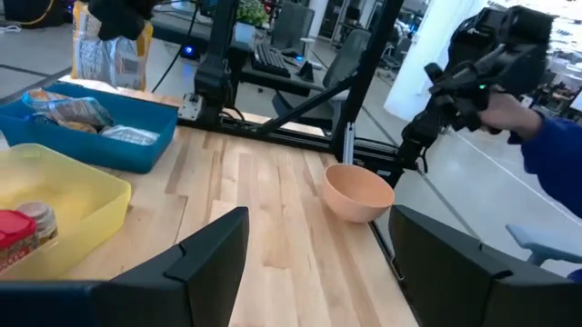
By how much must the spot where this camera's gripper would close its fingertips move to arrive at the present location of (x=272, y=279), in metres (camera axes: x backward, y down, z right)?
(-0.321, 0.146, -0.041)

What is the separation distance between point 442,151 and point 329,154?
132.59 inches

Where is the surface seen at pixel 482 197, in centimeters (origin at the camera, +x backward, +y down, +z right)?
(-285.5, 30.4, 184.8)

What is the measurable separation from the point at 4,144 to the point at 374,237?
694 mm

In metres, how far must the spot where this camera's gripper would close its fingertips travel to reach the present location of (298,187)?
0.555

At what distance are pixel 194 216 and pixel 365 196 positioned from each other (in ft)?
1.169

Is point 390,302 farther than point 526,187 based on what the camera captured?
No

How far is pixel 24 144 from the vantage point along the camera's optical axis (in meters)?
0.431

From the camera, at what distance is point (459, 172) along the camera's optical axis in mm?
3261

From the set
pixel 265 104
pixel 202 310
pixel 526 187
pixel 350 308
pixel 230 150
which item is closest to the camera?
pixel 202 310

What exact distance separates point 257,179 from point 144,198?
0.754ft

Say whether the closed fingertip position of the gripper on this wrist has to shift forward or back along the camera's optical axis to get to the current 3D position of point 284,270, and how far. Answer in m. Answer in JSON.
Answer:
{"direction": "forward", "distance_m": 0.342}

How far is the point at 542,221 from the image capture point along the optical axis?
2.752m

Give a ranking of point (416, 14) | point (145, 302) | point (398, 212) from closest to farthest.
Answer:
point (145, 302) → point (398, 212) → point (416, 14)

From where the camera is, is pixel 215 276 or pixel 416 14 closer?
pixel 215 276

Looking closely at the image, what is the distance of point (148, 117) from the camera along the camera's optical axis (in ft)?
2.202

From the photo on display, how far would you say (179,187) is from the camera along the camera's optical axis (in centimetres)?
54.7

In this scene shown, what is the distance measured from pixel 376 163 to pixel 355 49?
4.135 ft

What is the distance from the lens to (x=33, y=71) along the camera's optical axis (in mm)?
2748

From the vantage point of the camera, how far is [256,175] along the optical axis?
0.656 meters

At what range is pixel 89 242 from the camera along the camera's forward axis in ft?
1.241

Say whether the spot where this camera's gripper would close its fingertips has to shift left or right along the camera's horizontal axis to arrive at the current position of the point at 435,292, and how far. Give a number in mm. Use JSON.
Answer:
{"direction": "right", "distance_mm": 28}

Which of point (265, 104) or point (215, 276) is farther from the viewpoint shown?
point (265, 104)

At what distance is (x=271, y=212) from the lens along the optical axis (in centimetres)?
56.1

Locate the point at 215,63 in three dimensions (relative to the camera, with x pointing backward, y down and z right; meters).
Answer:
(-0.689, -0.243, -0.184)

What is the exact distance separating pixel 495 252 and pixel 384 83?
224.27 inches

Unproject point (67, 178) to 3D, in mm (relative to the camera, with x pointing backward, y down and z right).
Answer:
(-453, 19, -351)
